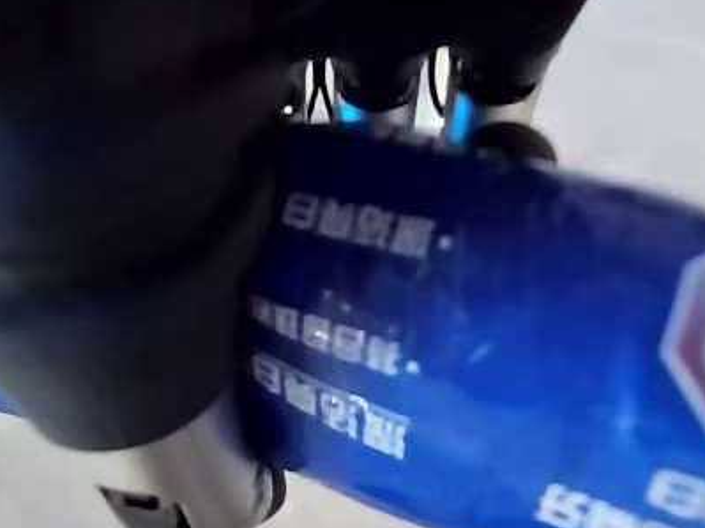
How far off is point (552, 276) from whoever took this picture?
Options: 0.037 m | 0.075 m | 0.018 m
0.075 m
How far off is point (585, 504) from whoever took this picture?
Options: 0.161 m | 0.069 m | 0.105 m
0.069 m
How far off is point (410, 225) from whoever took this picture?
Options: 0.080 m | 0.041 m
0.080 m
